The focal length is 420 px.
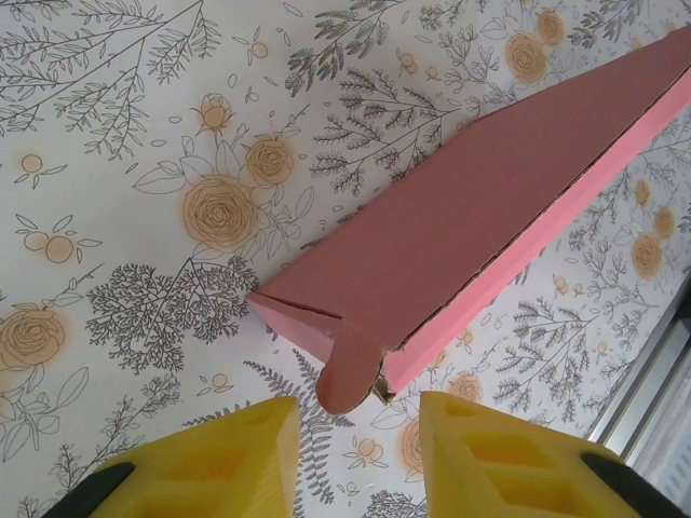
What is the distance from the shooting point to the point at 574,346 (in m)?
0.329

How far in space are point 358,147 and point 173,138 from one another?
0.355 ft

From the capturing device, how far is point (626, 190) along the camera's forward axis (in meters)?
0.360

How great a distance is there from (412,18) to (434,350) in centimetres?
24.9

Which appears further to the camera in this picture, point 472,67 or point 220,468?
point 472,67

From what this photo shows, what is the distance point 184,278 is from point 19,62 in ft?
0.417

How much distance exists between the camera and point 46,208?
200mm

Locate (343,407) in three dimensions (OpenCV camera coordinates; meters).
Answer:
(-0.001, 0.038, 0.109)

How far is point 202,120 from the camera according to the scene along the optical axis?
0.750ft

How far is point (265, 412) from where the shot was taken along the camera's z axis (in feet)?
0.272

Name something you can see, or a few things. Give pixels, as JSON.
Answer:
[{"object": "box", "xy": [475, 239]}]

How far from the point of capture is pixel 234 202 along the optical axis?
0.767 feet

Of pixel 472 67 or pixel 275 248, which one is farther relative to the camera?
pixel 472 67

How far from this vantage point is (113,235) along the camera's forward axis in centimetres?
21.0

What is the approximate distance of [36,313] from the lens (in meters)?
0.196

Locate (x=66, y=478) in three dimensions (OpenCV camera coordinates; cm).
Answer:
(-13.5, 10.4, 19.8)

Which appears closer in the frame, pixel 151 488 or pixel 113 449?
pixel 151 488

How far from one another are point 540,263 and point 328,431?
0.650 feet
